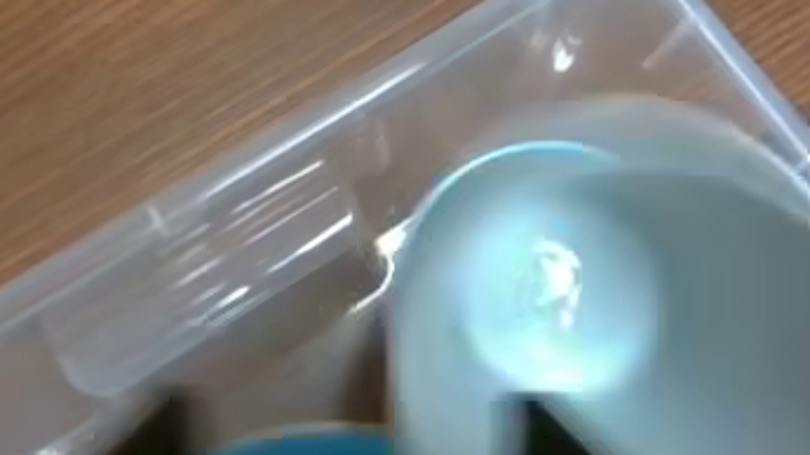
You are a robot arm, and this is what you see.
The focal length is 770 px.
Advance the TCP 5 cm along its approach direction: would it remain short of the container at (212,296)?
Yes.

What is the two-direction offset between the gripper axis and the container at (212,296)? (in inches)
1.6 in left; 2.2 in down.

